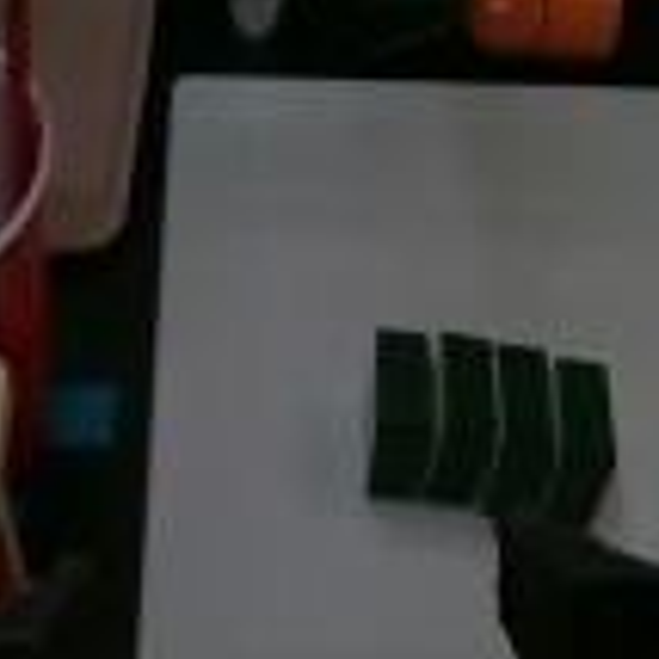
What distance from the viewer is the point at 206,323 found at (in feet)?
1.309

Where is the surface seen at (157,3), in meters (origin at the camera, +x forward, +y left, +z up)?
(0.505, 0.089, 0.126)

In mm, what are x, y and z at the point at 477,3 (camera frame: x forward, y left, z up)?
(500, -74, 122)

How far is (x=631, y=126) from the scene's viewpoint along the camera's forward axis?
0.479 m

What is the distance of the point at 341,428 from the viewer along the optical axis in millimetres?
378

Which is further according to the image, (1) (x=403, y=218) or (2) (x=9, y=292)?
(1) (x=403, y=218)

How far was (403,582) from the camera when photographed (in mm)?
347

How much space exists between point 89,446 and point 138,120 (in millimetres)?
138

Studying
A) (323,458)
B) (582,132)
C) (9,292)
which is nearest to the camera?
(9,292)

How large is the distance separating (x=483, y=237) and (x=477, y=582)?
131mm

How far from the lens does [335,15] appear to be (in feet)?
1.670

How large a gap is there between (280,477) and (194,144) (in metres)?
0.143

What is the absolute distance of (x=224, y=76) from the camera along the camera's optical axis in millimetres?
480

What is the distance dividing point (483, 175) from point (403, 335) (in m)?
0.122

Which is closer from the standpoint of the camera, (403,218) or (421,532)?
(421,532)

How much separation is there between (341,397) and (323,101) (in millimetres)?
134

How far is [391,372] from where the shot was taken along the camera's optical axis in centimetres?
34.8

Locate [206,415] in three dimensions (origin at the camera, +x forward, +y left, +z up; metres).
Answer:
(0.376, 0.048, -0.026)

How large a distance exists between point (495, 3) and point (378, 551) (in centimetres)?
23.9

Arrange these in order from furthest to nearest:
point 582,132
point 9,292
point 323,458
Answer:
point 582,132
point 323,458
point 9,292

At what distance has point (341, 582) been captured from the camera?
13.59 inches

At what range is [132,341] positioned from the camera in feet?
1.287

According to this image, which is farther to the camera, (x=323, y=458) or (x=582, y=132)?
(x=582, y=132)
